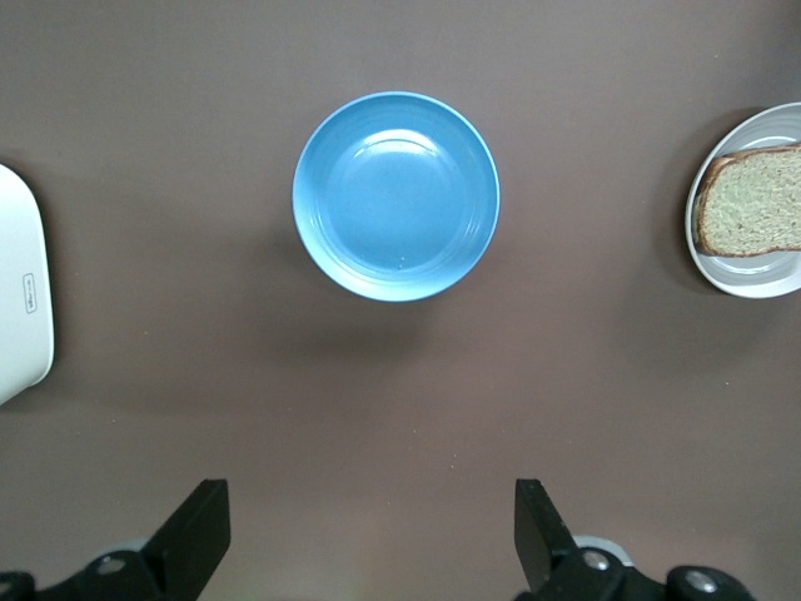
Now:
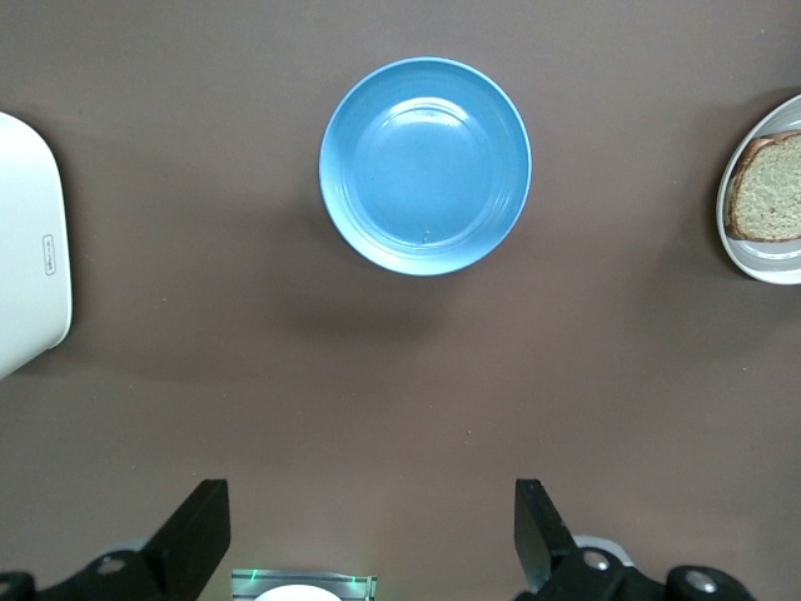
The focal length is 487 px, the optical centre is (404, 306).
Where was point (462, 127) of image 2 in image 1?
[431, 155]
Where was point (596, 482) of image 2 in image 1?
[586, 503]
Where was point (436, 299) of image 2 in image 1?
[414, 324]
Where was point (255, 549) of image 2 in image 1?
[246, 584]
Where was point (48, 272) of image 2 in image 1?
[28, 310]
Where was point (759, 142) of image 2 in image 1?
[720, 160]
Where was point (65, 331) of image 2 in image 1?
[48, 367]
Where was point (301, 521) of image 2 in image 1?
[289, 552]
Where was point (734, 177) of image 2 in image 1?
[699, 195]
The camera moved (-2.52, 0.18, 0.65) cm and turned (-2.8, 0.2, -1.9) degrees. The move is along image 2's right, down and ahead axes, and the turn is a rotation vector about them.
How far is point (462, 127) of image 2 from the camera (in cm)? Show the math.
In image 1: (431, 155)
Lens distortion: small
Without the rotation = (431, 155) rotated by (2.8, -0.2, 1.9) degrees = (435, 130)
Disparity in x = 435 − 462 = -27 px
Pixels from centre = 435 − 404 = 31 px
Depth = (focal length × move right − pixels from centre × move ahead) ÷ disparity = (487 × (-2.52) − 31 × 0.65) ÷ (-27) = (-1227.24 − 20.15) ÷ (-27) = -1247.39 ÷ (-27) = 46.2 cm
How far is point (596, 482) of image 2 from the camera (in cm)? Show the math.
In image 1: (586, 503)
Lens distortion: small
Without the rotation = (586, 503) rotated by (2.8, -0.2, 1.9) degrees = (575, 481)
Disparity in x = 575 − 596 = -21 px
Pixels from centre = 575 − 404 = 171 px
Depth = (focal length × move right − pixels from centre × move ahead) ÷ disparity = (487 × (-2.52) − 171 × 0.65) ÷ (-21) = (-1227.24 − 111.15) ÷ (-21) = -1338.39 ÷ (-21) = 63.7 cm
